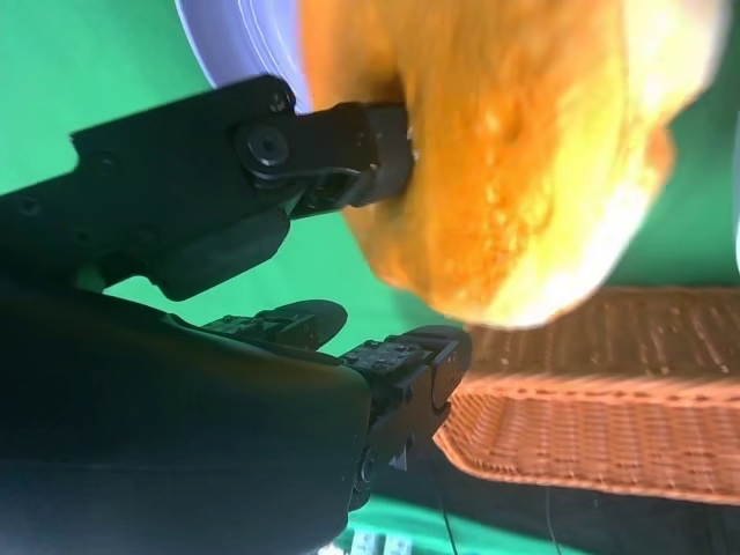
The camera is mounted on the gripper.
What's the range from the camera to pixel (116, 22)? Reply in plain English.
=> The range from the camera to pixel (116, 22) is 0.21 meters.
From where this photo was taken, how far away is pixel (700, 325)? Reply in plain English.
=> The range from the camera to pixel (700, 325) is 0.25 meters.
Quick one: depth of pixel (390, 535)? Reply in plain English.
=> Measured from the camera, pixel (390, 535) is 0.78 meters away.
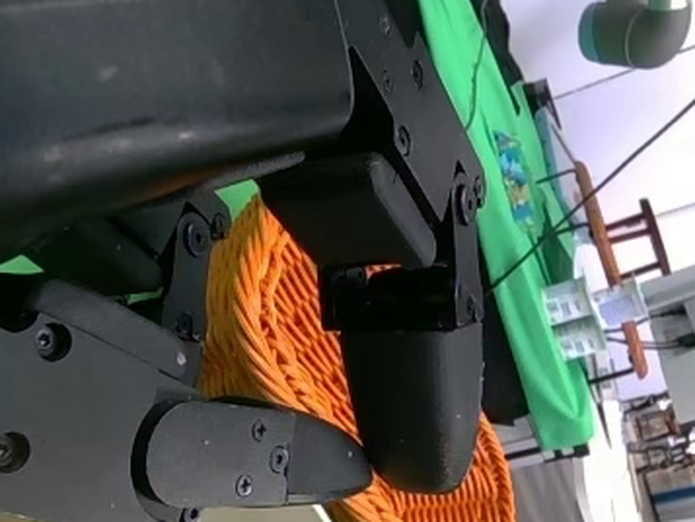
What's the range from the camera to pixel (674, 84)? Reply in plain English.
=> The range from the camera to pixel (674, 84) is 1.92 meters.
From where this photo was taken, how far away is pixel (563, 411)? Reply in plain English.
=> The range from the camera to pixel (563, 411) is 0.97 meters.
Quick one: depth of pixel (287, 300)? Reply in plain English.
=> Measured from the camera, pixel (287, 300) is 0.43 meters away.
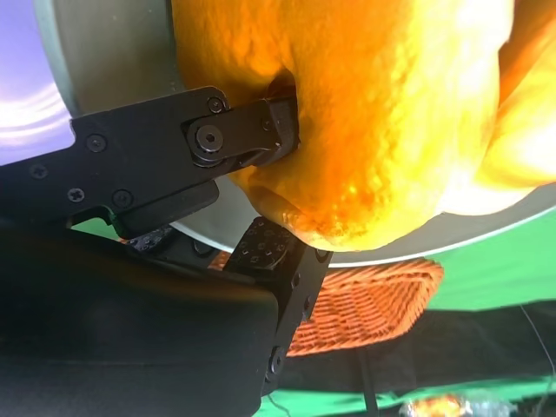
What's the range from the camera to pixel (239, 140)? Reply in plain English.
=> The range from the camera to pixel (239, 140) is 0.08 meters.
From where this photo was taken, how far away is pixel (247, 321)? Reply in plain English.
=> The range from the camera to pixel (247, 321) is 0.07 meters.
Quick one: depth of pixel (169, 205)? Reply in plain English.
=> Measured from the camera, pixel (169, 205) is 0.07 meters away.
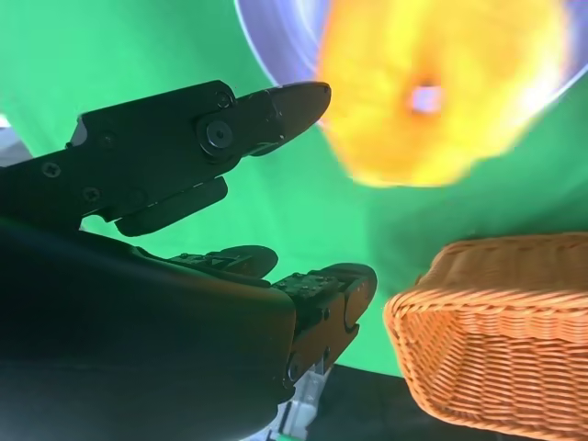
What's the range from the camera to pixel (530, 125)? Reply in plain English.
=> The range from the camera to pixel (530, 125) is 0.22 meters.
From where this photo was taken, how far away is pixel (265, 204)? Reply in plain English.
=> The range from the camera to pixel (265, 204) is 0.34 meters.
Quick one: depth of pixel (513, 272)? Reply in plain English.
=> Measured from the camera, pixel (513, 272) is 0.23 meters away.
